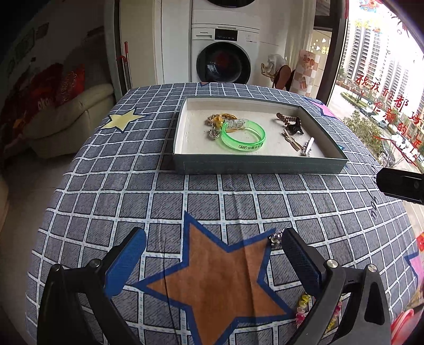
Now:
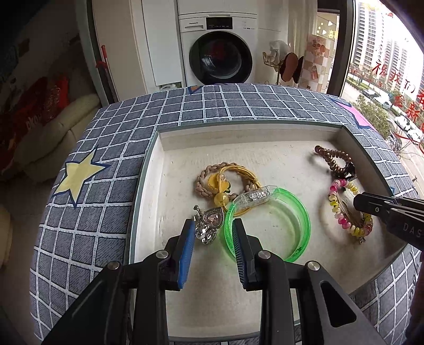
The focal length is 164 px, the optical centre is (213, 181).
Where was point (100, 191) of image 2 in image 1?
[144, 124]
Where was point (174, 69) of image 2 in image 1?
[182, 72]
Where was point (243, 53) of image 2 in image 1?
[244, 63]
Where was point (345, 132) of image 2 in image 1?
[301, 109]
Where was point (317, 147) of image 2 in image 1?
[277, 114]
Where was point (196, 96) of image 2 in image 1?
[205, 88]
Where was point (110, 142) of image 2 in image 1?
[146, 105]
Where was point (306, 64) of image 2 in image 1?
[297, 75]
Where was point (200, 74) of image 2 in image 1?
[204, 79]
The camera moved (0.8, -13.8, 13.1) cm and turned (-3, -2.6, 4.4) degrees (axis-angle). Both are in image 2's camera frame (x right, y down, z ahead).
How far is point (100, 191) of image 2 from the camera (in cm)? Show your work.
Match in image 1: (144, 124)
Lens distortion: too large to triangulate
Estimated depth ≈ 17.9 cm
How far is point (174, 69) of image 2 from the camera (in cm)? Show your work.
Match in image 1: (182, 72)
Lens distortion: too large to triangulate
Estimated depth ≈ 108.1 cm
